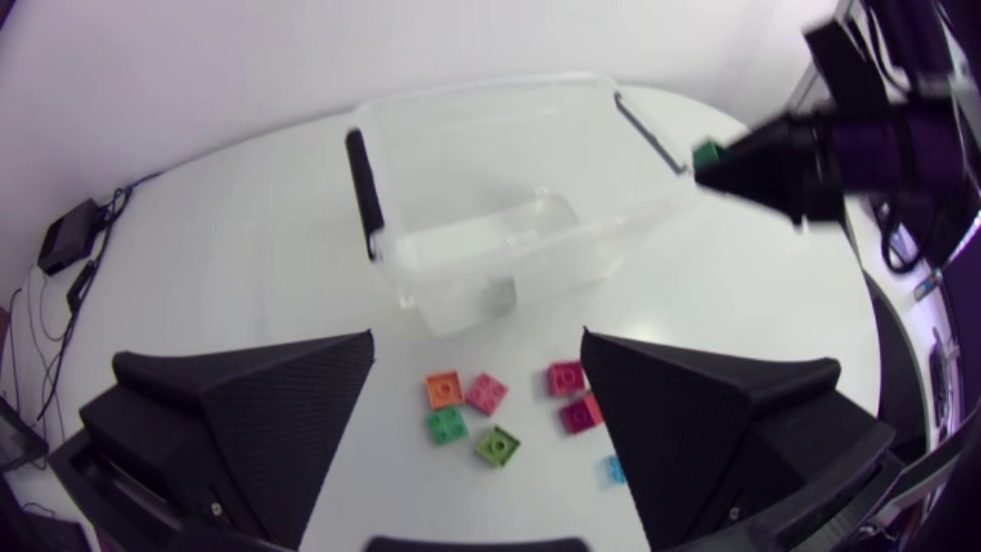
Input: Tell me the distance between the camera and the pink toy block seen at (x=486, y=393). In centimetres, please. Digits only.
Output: 30.9
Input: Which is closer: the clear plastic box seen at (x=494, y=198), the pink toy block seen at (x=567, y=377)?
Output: pink toy block
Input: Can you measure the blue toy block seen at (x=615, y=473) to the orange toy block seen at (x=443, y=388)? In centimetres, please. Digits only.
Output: 19.9
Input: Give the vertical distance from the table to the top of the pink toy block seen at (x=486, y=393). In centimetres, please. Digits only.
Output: 2.2
